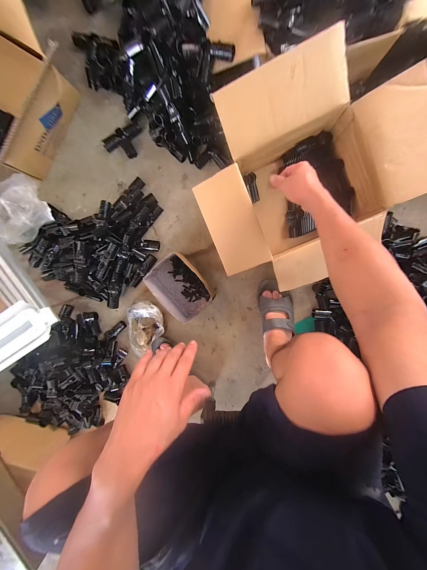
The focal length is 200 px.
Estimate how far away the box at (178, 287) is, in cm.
65.3
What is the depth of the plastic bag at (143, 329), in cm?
69.8
